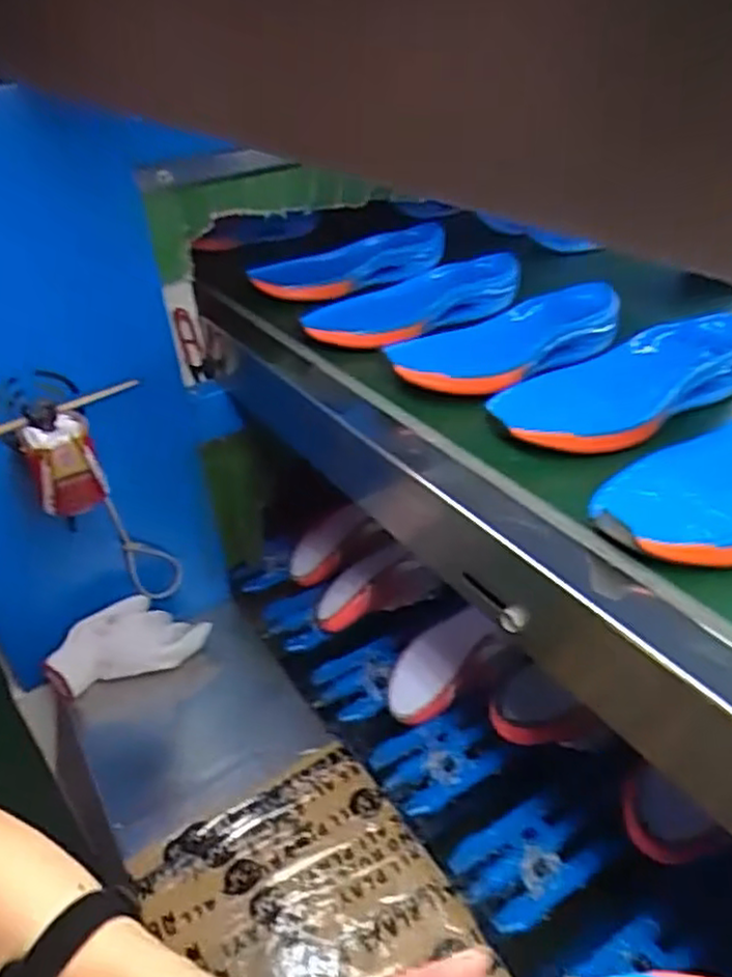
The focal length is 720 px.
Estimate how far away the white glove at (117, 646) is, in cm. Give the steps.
Opposite edges: (45, 670), (210, 623)
True span ≈ 20.7 cm
Span in pixels = sqrt((210 - 45)^2 + (670 - 623)^2) = 172 px
Distance from the camera = focal length * true span / span in pixels = 720 * 20.7 / 172 = 86.7 cm
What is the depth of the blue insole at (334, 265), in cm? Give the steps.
Opposite edges: (256, 289), (445, 238)
True span ≈ 22.9 cm
Span in pixels = sqrt((445 - 256)^2 + (289 - 238)^2) = 196 px
Distance from the camera = focal length * true span / span in pixels = 720 * 22.9 / 196 = 84.1 cm
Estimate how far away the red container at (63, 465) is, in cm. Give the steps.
Opposite edges: (57, 414), (92, 509)
True span ≈ 10.2 cm
Span in pixels = sqrt((92 - 57)^2 + (509 - 414)^2) = 101 px
Distance from the camera = focal length * true span / span in pixels = 720 * 10.2 / 101 = 72.7 cm
